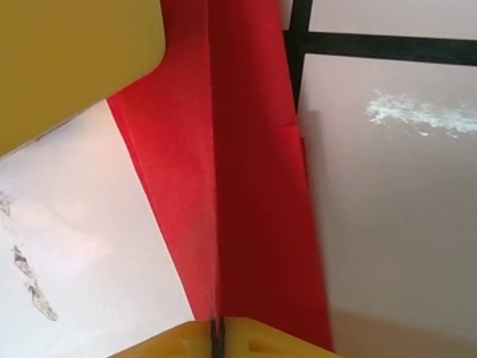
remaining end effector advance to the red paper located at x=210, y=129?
About 23mm.

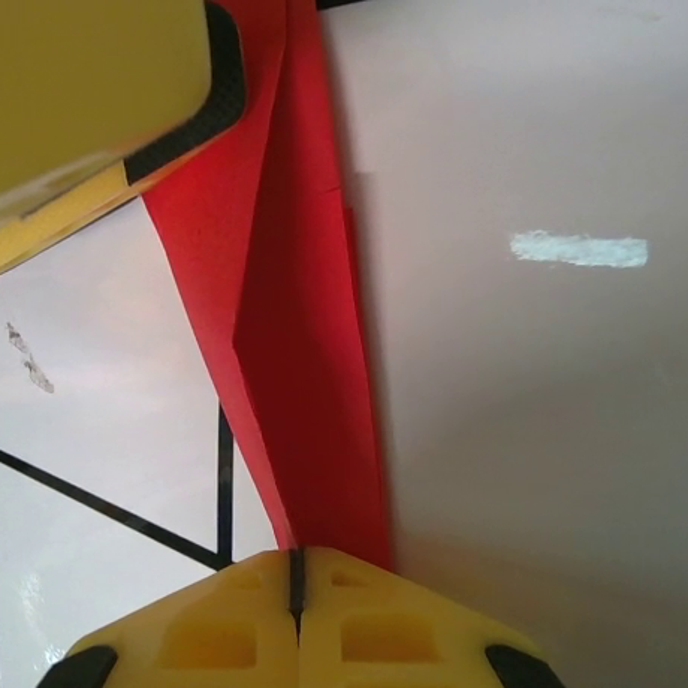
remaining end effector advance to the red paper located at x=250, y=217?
About 24mm.

